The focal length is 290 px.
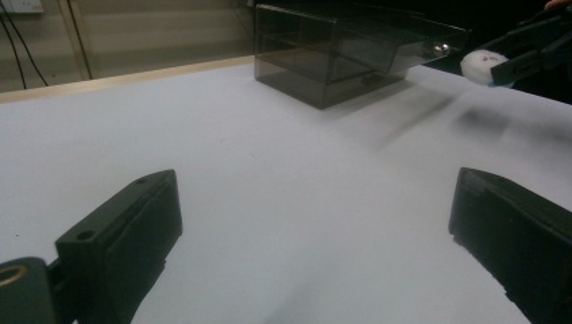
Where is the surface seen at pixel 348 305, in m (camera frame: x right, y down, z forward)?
(0.035, 0.079, 0.161)

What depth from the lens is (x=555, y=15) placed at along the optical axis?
33.4 cm

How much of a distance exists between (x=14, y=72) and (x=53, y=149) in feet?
3.896

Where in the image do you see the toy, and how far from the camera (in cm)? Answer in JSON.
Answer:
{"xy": [480, 65], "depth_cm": 32.4}

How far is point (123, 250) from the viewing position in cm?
6.4

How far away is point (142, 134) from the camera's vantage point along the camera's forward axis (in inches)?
11.43

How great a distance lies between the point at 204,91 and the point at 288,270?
0.953 ft

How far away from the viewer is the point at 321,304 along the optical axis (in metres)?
0.161

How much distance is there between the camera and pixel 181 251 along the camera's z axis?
0.595ft

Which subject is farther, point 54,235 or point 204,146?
point 204,146

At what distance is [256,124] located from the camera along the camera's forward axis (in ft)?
1.071

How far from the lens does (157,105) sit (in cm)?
34.5

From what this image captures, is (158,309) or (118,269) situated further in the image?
(158,309)

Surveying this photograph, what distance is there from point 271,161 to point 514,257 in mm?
214

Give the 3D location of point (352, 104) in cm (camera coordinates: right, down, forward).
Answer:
(9.1, -7.8, 39.9)

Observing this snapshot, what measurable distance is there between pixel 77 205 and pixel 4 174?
76mm

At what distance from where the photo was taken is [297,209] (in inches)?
8.68

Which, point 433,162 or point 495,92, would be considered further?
point 495,92
